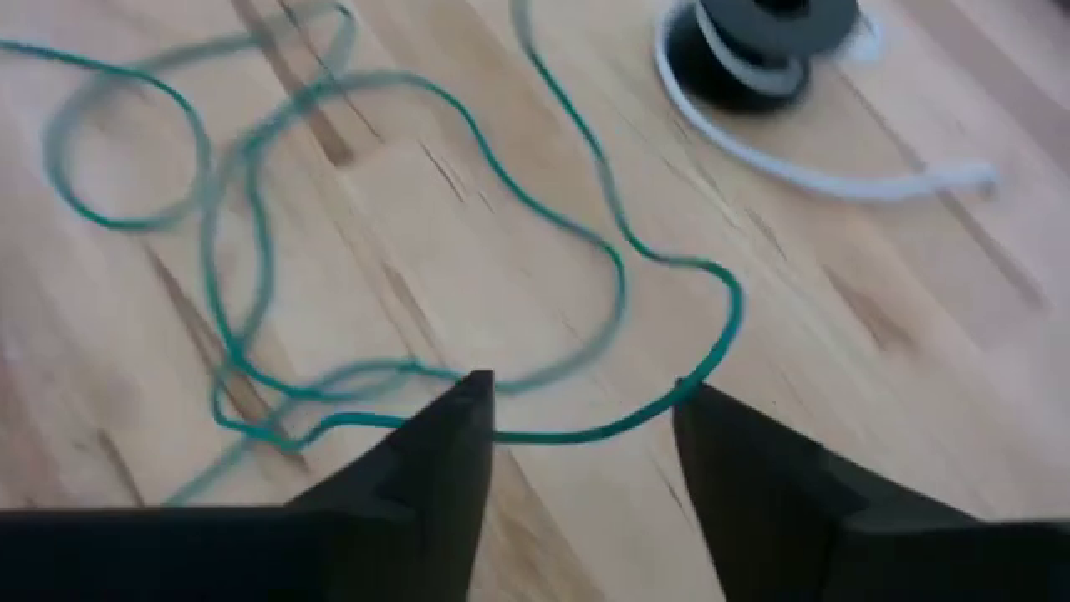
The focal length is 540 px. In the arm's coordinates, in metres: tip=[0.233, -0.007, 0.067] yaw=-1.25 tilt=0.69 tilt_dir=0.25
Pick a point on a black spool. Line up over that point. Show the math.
Black spool: at (744, 42)
Going straight down, the gripper lands at: (557, 432)
Error right in the image ≈ 0.070 m
Error up in the image ≈ 0.140 m
Image right, in the arm's axes = (cos(yaw), sin(yaw)) = (cos(-1.25), sin(-1.25)) = (0.315, -0.949)
Image up, in the arm's axes = (-sin(yaw), cos(yaw)) = (0.949, 0.315)
Move = error right × image right + error up × image up = 0.070 × (0.315, -0.949) + 0.140 × (0.949, 0.315) = (0.155, -0.022) m
Target = tip + move = (0.233, -0.007) + (0.155, -0.022) = (0.388, -0.029) m
Length of the move = √(0.155² + (-0.022)²) = 0.157 m
Lined up before moving (within 0.02 m)? 0.157 ≥ 0.02, so no
